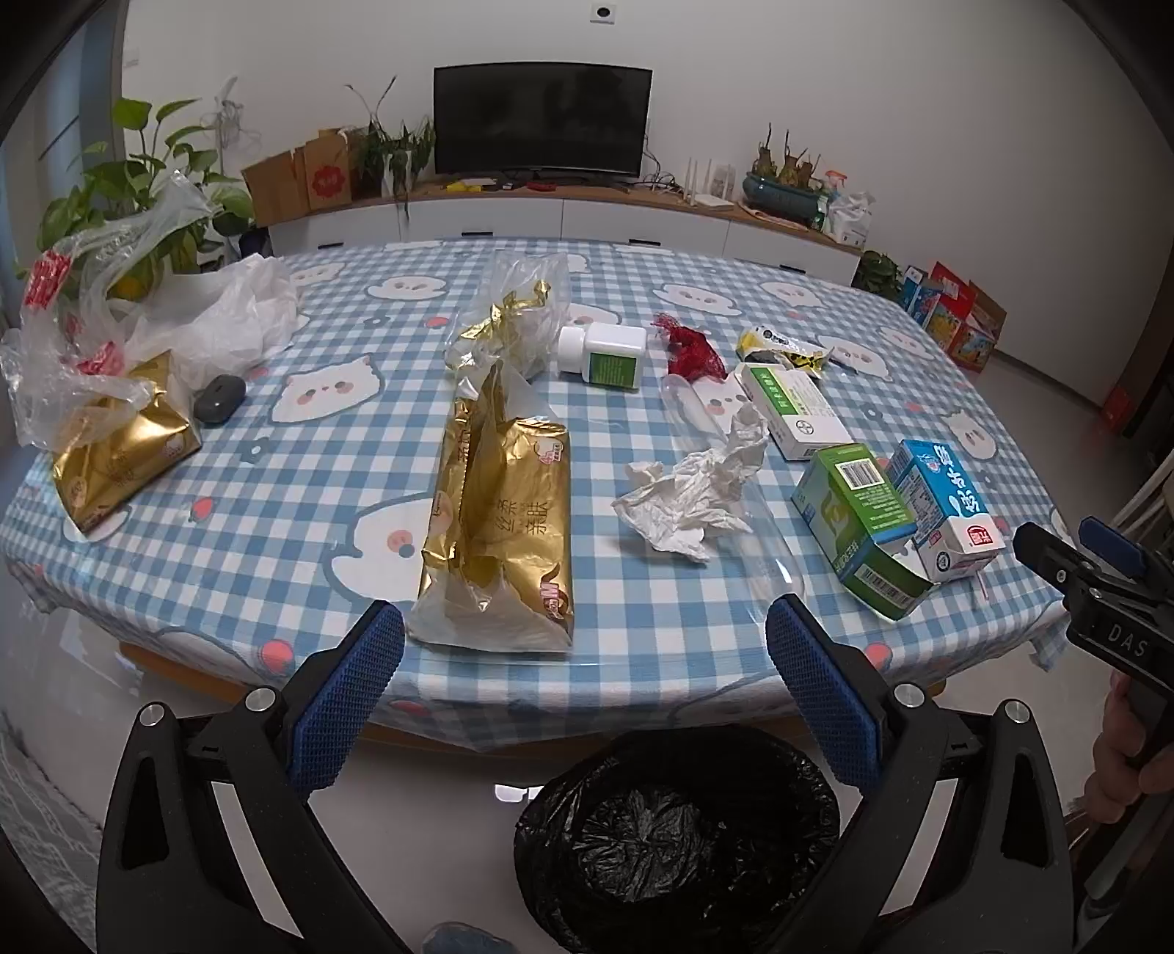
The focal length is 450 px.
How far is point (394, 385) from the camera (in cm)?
34.1
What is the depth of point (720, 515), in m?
0.248
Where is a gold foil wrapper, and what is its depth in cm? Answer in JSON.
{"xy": [503, 481], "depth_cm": 26.6}
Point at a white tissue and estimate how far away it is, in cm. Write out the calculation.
Location: (690, 501)
Endpoints: (635, 529), (762, 462)
Size in the image = √((762 − 635)² + (529 − 462)²) = 144 px
True size ≈ 7.9 cm
Depth = focal length × true size ÷ size in the image = 450 × 7.9 ÷ 144 = 24.7 cm
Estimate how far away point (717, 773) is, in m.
0.419
